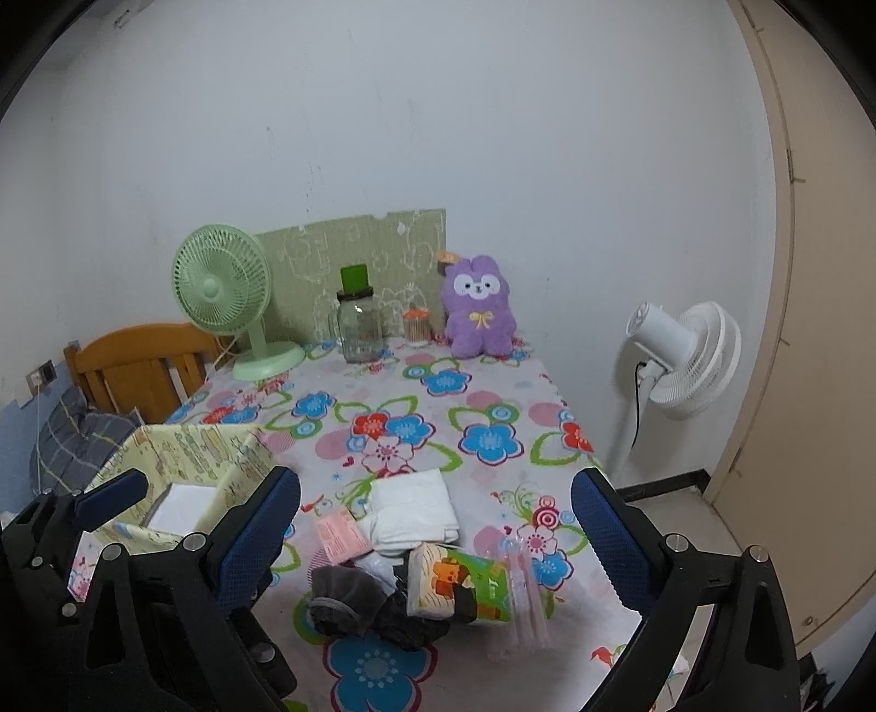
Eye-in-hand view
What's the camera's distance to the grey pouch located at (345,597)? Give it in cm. 20.4
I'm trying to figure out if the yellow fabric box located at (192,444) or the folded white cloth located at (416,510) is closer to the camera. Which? folded white cloth
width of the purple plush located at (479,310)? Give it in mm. 130
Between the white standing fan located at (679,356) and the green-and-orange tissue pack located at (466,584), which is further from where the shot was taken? white standing fan
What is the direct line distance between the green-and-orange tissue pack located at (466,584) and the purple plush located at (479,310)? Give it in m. 0.510
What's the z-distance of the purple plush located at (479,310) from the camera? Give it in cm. 62.9
